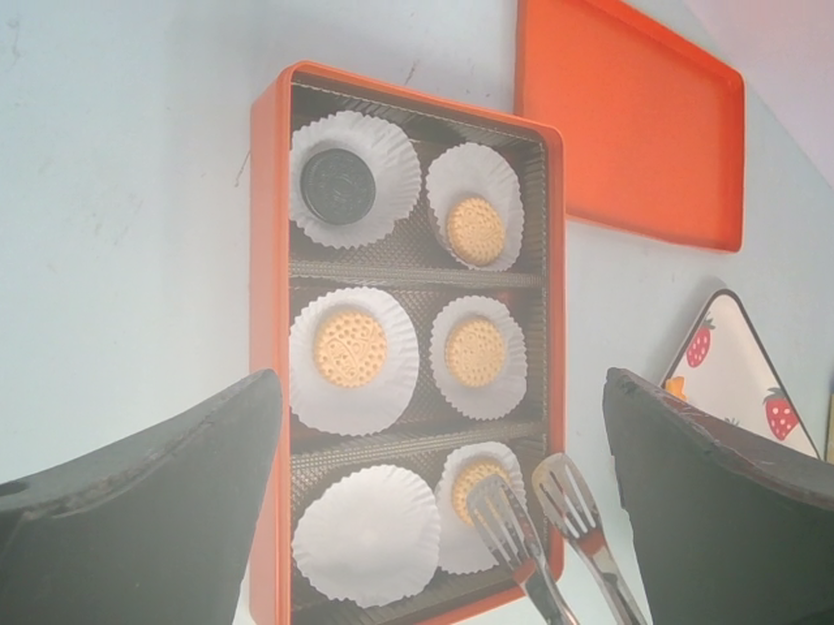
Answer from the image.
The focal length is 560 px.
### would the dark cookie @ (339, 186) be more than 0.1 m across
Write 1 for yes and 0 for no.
0

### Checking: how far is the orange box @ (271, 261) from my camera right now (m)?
~0.286 m.

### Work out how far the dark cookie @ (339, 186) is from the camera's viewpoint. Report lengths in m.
~0.341 m.

